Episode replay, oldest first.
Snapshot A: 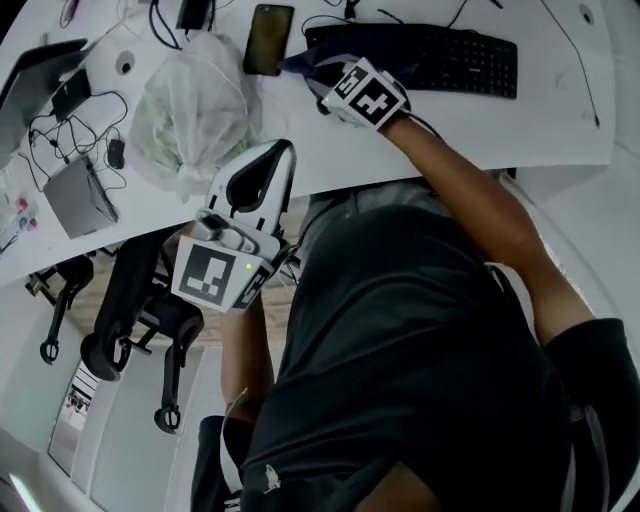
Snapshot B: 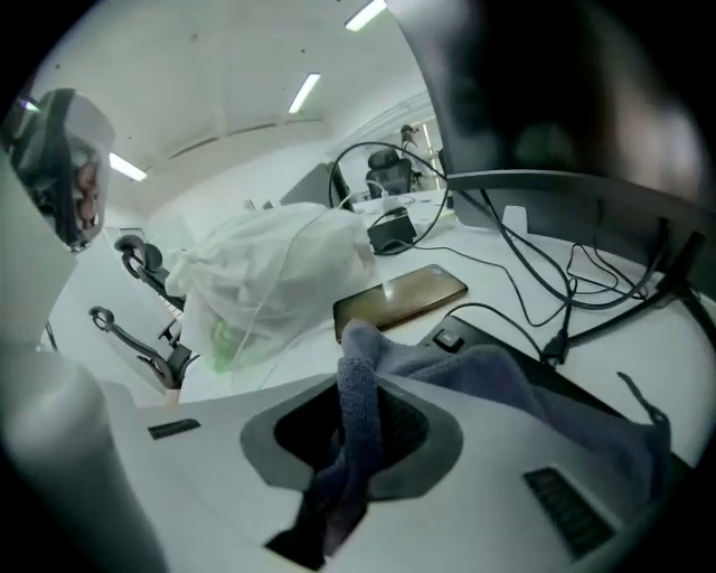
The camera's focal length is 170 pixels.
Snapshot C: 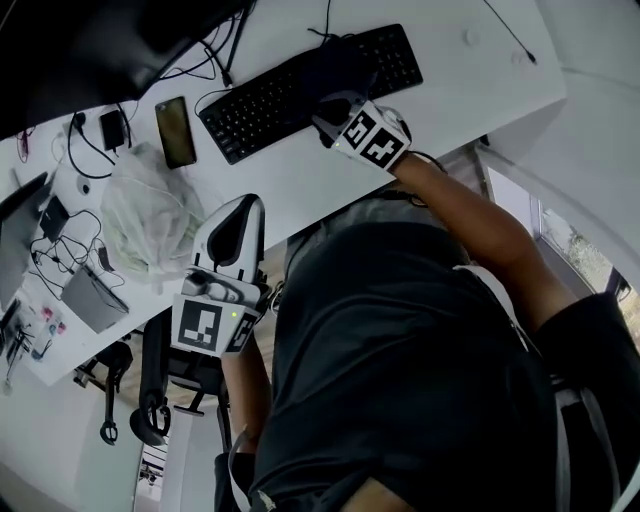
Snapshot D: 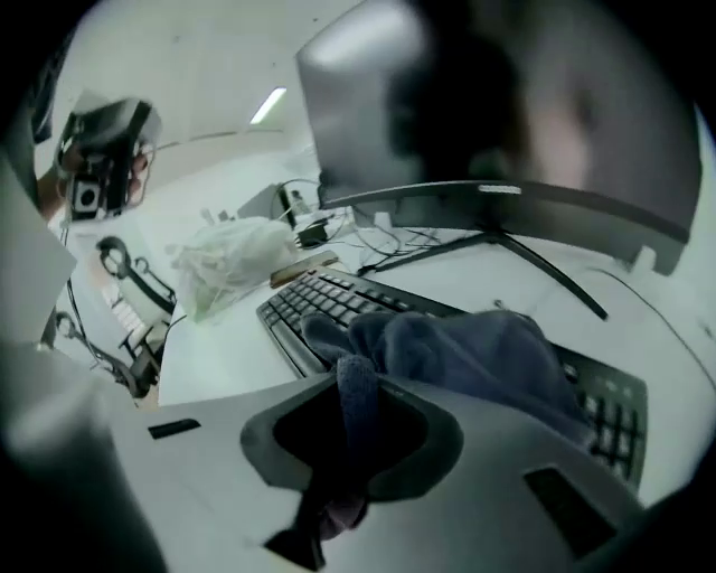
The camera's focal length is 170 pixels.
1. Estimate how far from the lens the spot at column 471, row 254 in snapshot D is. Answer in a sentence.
It's about 23.3 centimetres away.
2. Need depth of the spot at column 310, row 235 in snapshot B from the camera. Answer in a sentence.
Its depth is about 18.6 centimetres.
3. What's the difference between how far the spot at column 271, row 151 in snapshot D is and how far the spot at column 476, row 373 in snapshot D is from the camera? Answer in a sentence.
That's about 307.1 centimetres.
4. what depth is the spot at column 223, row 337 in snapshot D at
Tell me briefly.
Around 22.3 centimetres.
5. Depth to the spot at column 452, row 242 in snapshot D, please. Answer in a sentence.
That's 24.7 centimetres.
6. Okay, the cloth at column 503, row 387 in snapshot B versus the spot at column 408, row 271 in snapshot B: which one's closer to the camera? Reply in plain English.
Going with the cloth at column 503, row 387 in snapshot B.
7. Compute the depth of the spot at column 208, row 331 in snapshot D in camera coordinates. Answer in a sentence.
It's about 24.7 centimetres away.
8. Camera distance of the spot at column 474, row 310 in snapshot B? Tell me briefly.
Approximately 14.8 centimetres.
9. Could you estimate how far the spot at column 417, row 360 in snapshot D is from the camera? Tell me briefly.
Around 11.5 centimetres.
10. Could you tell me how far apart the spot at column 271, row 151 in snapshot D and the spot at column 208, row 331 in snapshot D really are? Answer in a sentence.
I'd say 483.4 centimetres.
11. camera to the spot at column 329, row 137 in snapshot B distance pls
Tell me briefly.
338.0 centimetres.
